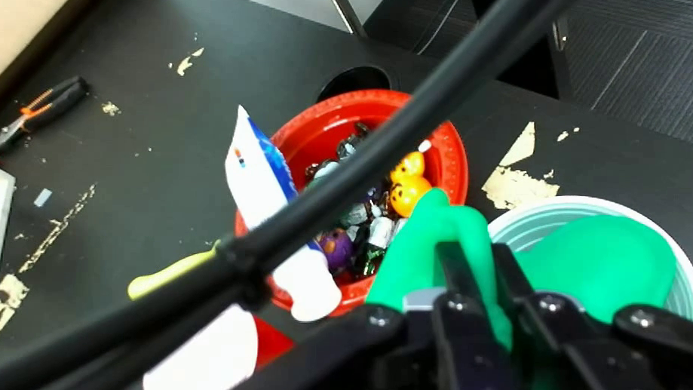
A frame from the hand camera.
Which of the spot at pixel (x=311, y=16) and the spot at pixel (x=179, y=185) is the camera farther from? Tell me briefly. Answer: The spot at pixel (x=311, y=16) lies farther out.
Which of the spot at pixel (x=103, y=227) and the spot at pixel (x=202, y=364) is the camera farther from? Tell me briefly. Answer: The spot at pixel (x=103, y=227) lies farther out.
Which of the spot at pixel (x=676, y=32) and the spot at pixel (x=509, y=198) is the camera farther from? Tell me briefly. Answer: The spot at pixel (x=676, y=32) lies farther out.
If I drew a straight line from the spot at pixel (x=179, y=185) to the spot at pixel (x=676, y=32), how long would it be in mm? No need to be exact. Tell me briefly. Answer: Just about 1206 millimeters.
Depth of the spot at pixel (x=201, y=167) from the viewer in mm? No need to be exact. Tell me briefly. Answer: Close to 534 millimeters.
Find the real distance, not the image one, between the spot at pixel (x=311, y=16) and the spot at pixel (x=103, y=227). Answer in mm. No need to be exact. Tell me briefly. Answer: Roughly 1032 millimeters.
